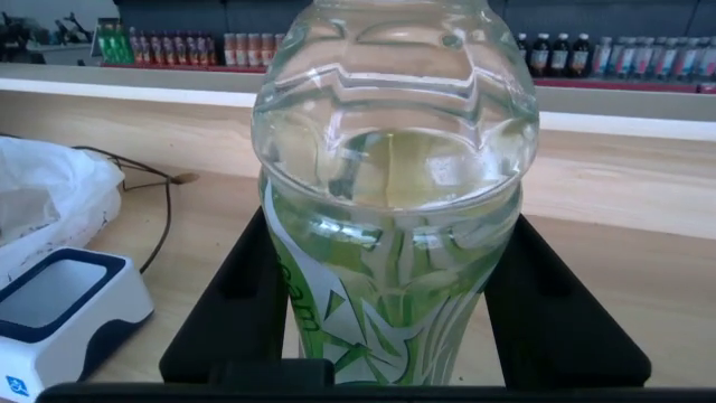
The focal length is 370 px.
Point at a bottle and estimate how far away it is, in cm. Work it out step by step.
Position in the image: (561, 48)
Edge pixels: (555, 76), (563, 34)
Size in the image = √((563 − 555)² + (76 − 34)²) = 43 px
Real size ≈ 17.4 cm
Depth = focal length × real size ÷ size in the image = 370 × 17.4 ÷ 43 = 149.7 cm
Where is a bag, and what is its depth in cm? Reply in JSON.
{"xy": [60, 180], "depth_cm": 50.5}
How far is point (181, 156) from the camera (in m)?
0.657
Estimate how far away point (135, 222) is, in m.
0.502
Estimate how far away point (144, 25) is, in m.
2.011
